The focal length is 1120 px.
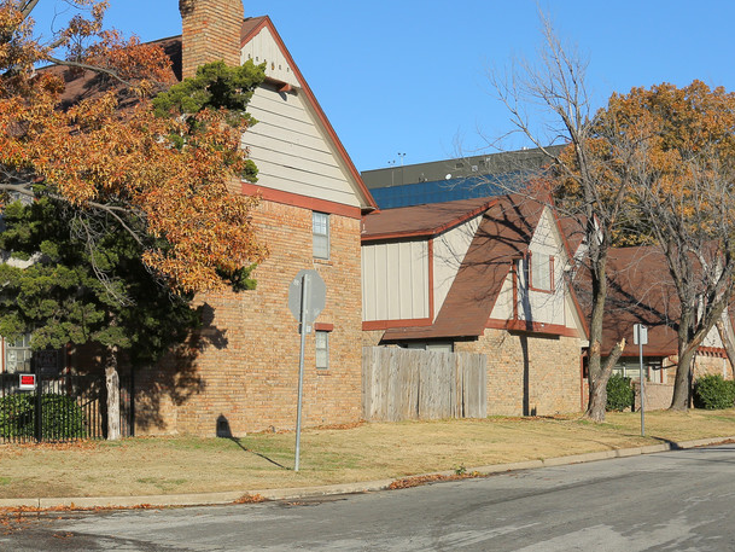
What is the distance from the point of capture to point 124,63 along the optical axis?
23.9 metres

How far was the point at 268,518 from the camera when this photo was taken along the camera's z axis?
1335 centimetres

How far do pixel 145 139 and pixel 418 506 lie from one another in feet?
28.0

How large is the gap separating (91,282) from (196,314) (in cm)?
240

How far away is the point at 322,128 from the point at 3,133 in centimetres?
1094

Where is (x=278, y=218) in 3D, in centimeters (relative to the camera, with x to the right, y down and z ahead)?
(-215, -139, 2683)

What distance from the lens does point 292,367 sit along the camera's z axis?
2677 centimetres

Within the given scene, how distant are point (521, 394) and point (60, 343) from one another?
19462 millimetres

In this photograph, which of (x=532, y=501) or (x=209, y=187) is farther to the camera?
(x=209, y=187)

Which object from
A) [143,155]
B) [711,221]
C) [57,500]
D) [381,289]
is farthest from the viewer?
[711,221]

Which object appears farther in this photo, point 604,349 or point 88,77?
point 604,349

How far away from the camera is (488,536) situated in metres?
12.0

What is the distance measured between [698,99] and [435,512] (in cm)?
5248

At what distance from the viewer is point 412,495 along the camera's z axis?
1608 cm

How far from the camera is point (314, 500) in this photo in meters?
15.6

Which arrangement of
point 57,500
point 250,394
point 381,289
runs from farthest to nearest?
point 381,289, point 250,394, point 57,500

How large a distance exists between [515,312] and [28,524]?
2548 centimetres

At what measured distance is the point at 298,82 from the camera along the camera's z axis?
91.4ft

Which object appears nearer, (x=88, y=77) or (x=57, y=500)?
(x=57, y=500)

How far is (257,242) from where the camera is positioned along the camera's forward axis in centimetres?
2052

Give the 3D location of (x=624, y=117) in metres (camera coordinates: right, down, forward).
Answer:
(13.66, -8.48, 61.24)

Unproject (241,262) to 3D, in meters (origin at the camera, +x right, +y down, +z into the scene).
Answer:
(-2.32, -0.24, 20.58)

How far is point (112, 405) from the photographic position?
2266 centimetres
